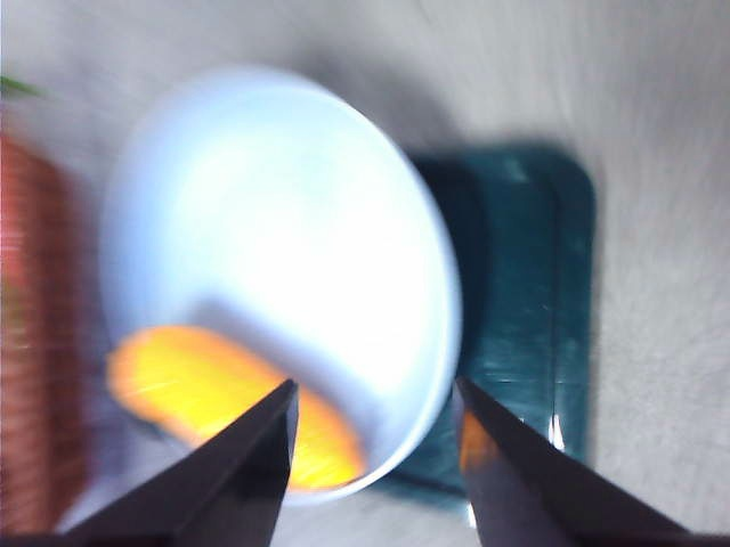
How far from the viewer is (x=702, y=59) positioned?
0.624 ft

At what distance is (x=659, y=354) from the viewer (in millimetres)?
203

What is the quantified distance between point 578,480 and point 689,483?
16.4 centimetres

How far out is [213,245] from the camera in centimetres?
30.1

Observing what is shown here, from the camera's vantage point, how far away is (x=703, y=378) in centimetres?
19.7

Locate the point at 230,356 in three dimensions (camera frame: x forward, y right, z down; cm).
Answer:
(26.0, -7.2, 4.3)

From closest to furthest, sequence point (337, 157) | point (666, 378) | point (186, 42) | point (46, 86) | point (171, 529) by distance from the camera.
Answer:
point (171, 529) → point (666, 378) → point (337, 157) → point (186, 42) → point (46, 86)

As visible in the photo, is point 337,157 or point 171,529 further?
point 337,157

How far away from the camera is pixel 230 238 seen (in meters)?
0.296

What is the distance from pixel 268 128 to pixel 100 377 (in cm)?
22.4

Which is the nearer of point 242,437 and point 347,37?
point 242,437

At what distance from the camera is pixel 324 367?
0.878 feet

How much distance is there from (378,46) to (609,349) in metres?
0.175

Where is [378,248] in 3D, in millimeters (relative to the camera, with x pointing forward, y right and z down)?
(250, 2, -11)

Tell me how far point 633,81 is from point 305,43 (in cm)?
16.1

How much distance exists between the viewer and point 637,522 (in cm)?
6.6

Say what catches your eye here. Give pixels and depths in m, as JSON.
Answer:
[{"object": "plate", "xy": [286, 228], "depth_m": 0.277}]

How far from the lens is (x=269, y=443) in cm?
9.7
